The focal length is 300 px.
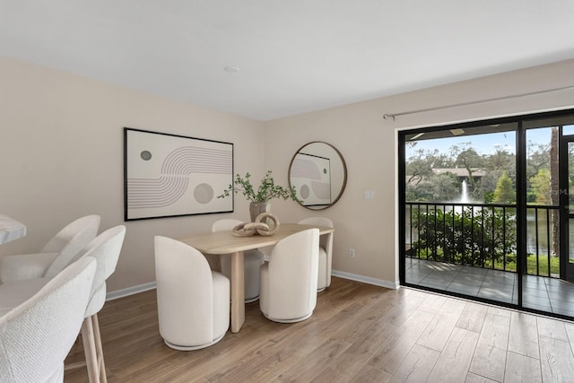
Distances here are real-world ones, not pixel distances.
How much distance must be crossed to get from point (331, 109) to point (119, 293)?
11.3 feet

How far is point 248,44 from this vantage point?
2.32m

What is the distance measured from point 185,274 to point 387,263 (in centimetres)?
250

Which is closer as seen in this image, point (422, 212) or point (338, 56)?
point (338, 56)

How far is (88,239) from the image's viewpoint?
203 cm

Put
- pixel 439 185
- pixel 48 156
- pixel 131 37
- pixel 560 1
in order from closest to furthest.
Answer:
pixel 560 1, pixel 131 37, pixel 48 156, pixel 439 185

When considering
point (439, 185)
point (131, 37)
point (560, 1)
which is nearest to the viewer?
point (560, 1)

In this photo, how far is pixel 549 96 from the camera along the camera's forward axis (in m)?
2.68

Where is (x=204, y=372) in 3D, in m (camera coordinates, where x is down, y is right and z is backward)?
(1.17, -0.53, -1.90)

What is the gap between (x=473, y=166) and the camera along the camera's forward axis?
3451mm

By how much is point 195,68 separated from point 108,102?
3.68 feet

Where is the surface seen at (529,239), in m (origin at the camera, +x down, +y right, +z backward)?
(0.49, 2.46, -3.00)

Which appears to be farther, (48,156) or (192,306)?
(48,156)

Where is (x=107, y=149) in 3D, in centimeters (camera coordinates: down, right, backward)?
(-45, -191, -314)

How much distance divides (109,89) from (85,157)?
2.54ft

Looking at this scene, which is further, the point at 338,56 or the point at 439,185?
the point at 439,185

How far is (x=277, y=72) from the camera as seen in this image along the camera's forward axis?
2.89 meters

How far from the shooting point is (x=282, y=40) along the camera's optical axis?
7.43 feet

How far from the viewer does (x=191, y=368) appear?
1.95 metres

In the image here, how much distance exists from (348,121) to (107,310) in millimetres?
3501

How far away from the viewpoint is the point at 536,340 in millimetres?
2309

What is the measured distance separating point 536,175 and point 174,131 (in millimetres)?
3981

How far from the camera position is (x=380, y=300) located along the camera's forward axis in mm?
3152
